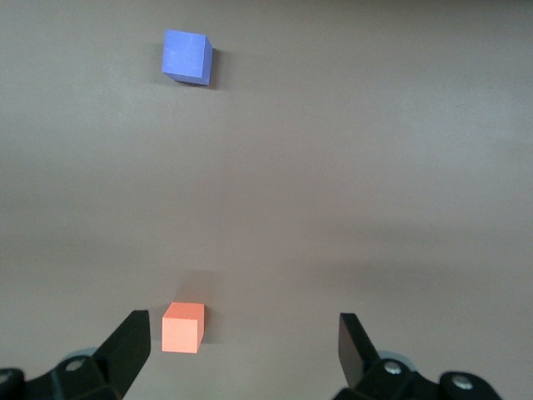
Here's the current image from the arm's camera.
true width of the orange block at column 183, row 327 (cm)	7.4
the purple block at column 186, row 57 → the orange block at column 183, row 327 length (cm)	43.4
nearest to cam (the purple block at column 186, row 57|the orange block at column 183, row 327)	purple block
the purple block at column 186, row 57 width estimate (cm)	7.4
